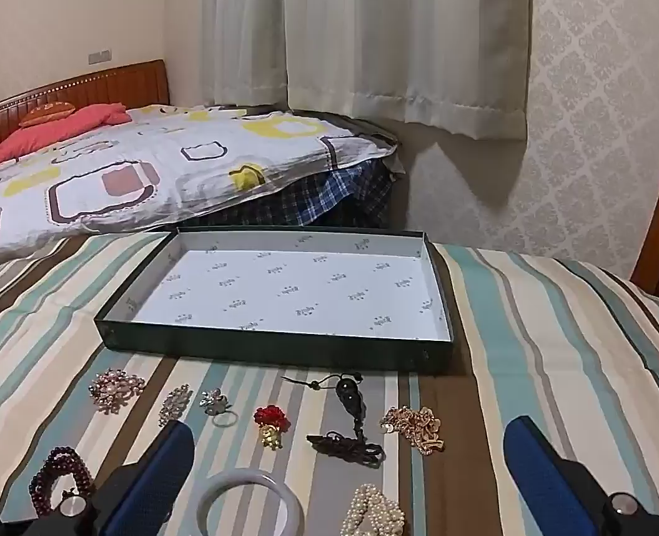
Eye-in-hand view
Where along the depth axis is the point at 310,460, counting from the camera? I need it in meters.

0.230 meters

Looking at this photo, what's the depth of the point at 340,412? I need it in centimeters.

26.8 centimeters

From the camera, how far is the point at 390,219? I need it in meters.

1.194 meters

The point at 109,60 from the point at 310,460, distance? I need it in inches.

113.1 inches

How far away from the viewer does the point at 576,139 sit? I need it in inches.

26.3 inches

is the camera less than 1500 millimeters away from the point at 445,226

Yes

